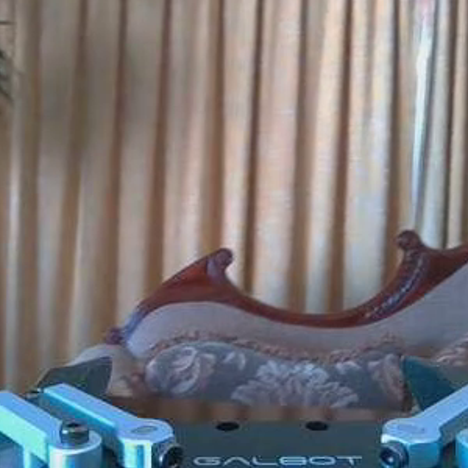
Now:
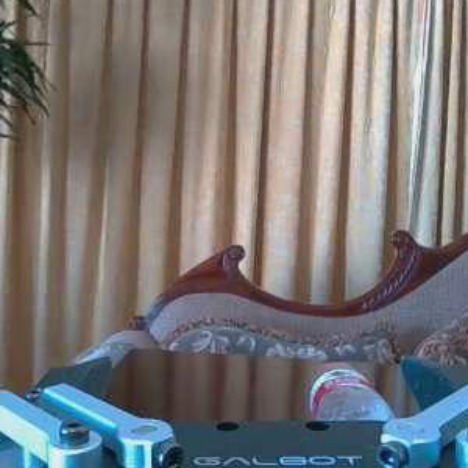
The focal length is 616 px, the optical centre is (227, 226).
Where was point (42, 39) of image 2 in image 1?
[5, 20]
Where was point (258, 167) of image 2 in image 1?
[248, 162]
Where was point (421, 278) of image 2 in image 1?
[430, 284]
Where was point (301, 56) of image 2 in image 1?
[295, 40]
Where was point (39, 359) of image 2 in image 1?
[10, 375]
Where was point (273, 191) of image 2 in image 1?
[265, 187]
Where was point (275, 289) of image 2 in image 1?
[267, 296]
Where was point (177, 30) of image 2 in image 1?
[158, 12]
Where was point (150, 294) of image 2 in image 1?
[130, 301]
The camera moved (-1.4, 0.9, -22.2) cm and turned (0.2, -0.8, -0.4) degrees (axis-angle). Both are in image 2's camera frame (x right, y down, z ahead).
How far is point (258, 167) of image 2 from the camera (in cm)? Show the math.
Match in image 1: (248, 162)
Lens distortion: small
Corrected for the turn = (248, 162) rotated by (-0.2, 0.8, 0.4) degrees = (257, 164)
Disparity in y = 164 - 167 = -3 px, too small to triangulate
Estimated depth ~ 256.8 cm
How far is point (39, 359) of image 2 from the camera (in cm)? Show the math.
Match in image 1: (10, 375)
Lens distortion: small
Corrected for the turn = (10, 375) rotated by (-0.2, 0.8, 0.4) degrees = (18, 375)
Disparity in x = 18 - 39 = -21 px
Pixels from centre = 18 - 227 = -209 px
Depth = (focal length * move right - pixels from centre * move ahead) / disparity = (616 * (-1.4) - (-209) * (-22.2)) / (-21) = (-862.4 - 4639.8) / (-21) = -5502.2 / (-21) = 262.0 cm
